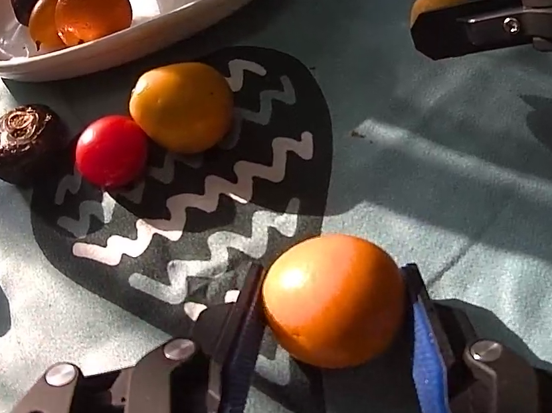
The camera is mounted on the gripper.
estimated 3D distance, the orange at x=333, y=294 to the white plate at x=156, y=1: 8.9 in
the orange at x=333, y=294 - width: 1.5 in
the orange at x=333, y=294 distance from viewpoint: 3.8 in
